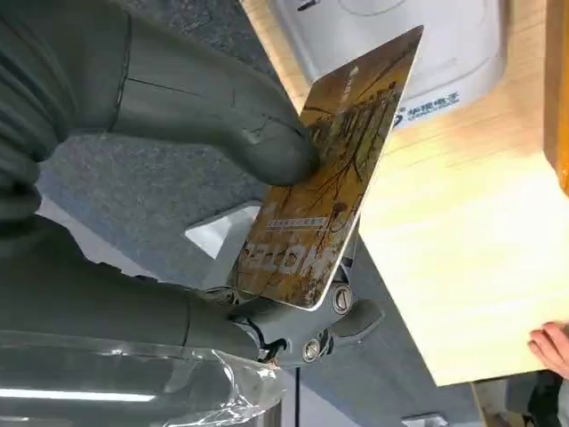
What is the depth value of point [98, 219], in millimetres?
About 1397 millimetres from the camera.

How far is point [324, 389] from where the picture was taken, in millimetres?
Its depth is about 2653 millimetres.

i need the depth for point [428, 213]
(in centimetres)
Roughly 27.2 centimetres.

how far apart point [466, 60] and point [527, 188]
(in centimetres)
Looks like 13.8 centimetres.

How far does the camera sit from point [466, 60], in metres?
Depth: 0.161 metres.

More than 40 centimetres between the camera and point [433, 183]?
no

